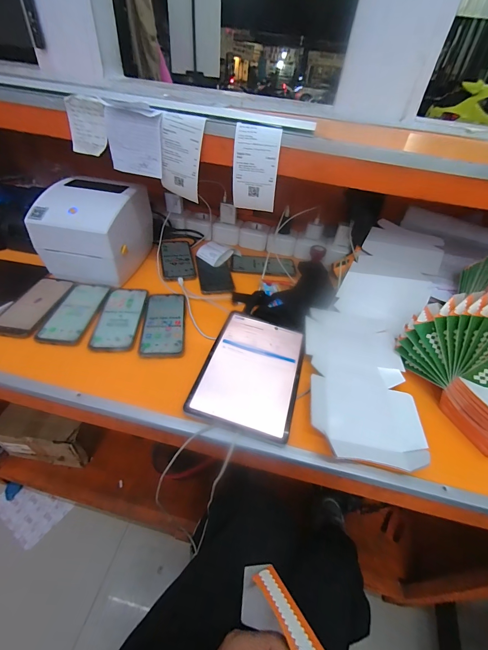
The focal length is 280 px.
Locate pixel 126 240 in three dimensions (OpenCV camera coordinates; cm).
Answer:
(-24.9, -17.8, 60.2)

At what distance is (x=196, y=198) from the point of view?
1.909 ft

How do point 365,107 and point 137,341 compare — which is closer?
point 137,341

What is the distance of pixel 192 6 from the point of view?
1.962 metres

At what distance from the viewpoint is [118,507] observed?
36.46 inches

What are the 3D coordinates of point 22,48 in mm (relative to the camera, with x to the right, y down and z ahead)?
(-627, -783, 804)

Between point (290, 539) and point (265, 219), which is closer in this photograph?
point (290, 539)

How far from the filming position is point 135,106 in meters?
0.482

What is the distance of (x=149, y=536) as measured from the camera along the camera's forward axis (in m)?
0.957

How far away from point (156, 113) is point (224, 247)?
303 millimetres

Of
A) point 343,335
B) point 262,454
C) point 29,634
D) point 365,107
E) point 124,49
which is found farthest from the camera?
point 124,49

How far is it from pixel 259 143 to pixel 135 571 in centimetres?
122.7

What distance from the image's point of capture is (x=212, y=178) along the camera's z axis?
74.1 centimetres

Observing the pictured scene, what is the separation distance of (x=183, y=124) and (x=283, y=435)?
547 millimetres

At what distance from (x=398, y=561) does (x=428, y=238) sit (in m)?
0.971

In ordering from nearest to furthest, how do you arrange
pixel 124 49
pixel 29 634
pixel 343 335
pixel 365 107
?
pixel 343 335 < pixel 365 107 < pixel 29 634 < pixel 124 49

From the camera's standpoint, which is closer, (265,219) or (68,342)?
(68,342)

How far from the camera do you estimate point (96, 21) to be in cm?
67.3

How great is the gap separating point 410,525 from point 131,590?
2.947 feet

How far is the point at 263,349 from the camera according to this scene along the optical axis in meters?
0.534

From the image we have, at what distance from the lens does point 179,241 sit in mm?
787

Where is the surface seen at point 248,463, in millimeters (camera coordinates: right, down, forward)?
(7, 206, 422)

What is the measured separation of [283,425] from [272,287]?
33.6 centimetres
